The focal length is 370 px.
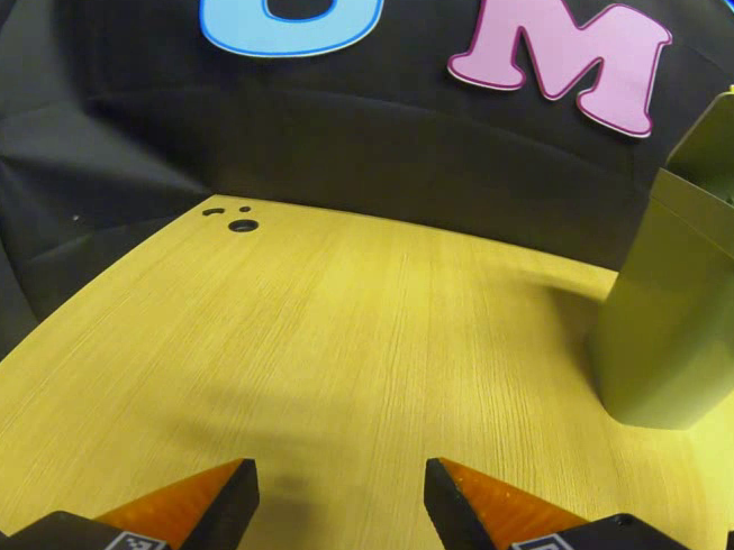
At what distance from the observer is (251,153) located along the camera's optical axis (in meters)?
0.630

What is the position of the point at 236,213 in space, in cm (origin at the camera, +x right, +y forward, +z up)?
(-26.5, 70.7, 14.7)

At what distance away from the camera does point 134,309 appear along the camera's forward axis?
0.406m

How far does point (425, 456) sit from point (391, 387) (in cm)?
9.3

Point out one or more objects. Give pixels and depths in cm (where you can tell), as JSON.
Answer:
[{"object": "wooden table", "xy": [323, 342], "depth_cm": 40.3}, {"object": "green garbage bin", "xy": [679, 331]}]

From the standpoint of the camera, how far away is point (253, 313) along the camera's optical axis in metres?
0.433

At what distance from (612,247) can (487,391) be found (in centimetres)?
51.2

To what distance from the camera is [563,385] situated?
14.70 inches

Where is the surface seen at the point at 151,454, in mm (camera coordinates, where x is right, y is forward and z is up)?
(-183, 233, -168)

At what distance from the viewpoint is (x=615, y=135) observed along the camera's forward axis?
18.51 inches

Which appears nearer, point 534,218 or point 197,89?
point 197,89

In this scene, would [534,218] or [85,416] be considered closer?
[85,416]

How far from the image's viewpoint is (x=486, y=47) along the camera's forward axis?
16.83 inches

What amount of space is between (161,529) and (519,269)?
671 millimetres

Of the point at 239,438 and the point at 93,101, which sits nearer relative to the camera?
the point at 239,438

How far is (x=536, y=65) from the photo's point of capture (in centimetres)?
42.7

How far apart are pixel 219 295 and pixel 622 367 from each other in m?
0.512

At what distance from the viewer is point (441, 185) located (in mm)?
629
